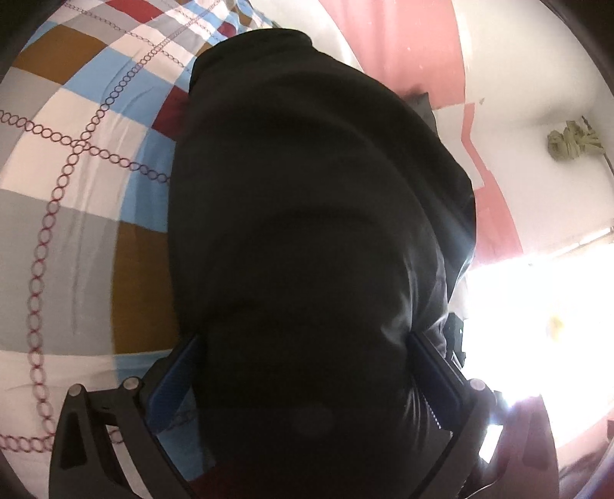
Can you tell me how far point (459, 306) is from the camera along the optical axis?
3.179 ft

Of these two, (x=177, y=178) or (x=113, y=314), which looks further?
(x=177, y=178)

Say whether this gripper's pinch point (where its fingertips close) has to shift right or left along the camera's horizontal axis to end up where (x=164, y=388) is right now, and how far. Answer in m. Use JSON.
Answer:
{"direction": "left", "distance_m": 0.050}

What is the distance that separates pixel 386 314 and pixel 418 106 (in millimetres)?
1066

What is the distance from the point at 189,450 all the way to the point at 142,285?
0.096m

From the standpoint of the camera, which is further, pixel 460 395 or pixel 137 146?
pixel 137 146

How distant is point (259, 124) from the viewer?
10.5 centimetres

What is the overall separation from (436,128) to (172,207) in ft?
4.346

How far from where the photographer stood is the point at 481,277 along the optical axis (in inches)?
37.57

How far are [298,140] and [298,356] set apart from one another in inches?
3.79

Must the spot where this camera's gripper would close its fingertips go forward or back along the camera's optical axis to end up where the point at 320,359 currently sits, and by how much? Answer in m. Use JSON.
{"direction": "back", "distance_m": 0.048}

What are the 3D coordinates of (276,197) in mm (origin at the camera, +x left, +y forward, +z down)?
(11, 97, -28)

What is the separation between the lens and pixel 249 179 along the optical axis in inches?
3.97

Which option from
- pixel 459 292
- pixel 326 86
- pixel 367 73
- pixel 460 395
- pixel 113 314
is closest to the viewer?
pixel 460 395

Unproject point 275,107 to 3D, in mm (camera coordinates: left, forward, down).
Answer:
(14, 103, -81)

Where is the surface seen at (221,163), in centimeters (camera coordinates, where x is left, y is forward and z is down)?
(4.1, 10.6, -5.0)

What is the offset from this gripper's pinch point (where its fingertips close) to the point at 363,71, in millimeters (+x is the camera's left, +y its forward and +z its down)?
(-233, 526, -762)

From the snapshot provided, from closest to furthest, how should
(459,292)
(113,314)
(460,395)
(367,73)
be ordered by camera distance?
(460,395) < (113,314) < (367,73) < (459,292)

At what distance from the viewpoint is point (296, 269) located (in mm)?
91

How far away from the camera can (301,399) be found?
0.078 m

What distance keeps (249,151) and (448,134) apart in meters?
1.403

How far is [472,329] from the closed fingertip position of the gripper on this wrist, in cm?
123.5

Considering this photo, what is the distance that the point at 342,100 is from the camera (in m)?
0.111

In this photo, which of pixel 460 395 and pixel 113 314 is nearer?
pixel 460 395

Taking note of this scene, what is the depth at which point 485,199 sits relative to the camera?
3.173ft

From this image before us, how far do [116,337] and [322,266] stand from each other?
105 mm

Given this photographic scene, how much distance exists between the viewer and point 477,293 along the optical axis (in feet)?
3.140
